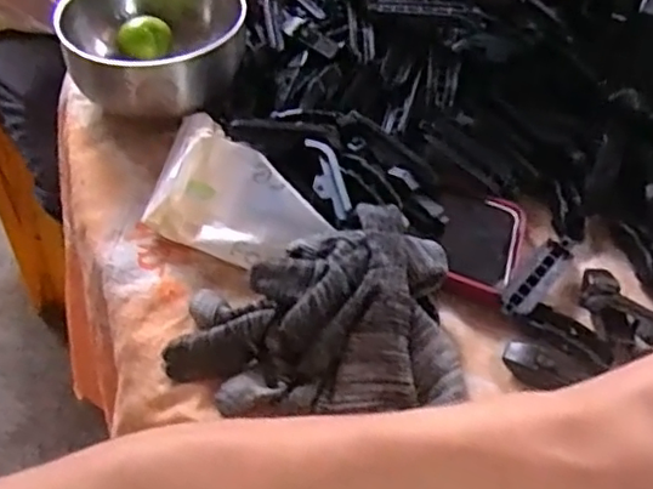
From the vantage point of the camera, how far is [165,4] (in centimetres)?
50.2

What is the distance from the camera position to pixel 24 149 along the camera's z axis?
0.982 meters

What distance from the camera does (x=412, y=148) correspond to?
44.8 cm

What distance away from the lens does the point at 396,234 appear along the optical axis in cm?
37.1

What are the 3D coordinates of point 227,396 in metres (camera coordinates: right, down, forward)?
(-0.048, 0.073, 0.347)

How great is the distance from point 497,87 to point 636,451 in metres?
0.259

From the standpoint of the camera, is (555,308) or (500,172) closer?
(555,308)

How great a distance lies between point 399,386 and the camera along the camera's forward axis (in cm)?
36.6

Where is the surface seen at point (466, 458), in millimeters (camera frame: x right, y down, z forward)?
(55, 84, 296)

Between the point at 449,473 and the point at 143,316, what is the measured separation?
0.185 metres

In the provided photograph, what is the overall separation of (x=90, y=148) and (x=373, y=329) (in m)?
0.245

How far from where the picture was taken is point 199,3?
0.492 meters

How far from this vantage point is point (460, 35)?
0.467 metres

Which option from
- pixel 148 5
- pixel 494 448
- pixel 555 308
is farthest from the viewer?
pixel 148 5

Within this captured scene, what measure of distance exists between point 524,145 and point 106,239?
0.272m

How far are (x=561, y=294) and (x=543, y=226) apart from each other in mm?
52

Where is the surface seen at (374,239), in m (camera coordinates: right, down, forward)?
(0.024, -0.003, 0.362)

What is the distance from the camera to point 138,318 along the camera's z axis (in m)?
0.392

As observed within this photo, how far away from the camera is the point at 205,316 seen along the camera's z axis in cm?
37.2

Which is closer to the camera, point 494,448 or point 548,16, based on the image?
point 494,448

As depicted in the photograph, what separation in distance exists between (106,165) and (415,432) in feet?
0.918

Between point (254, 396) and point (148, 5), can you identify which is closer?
point (254, 396)

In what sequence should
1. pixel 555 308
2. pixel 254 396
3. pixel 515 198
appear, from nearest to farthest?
1. pixel 254 396
2. pixel 555 308
3. pixel 515 198
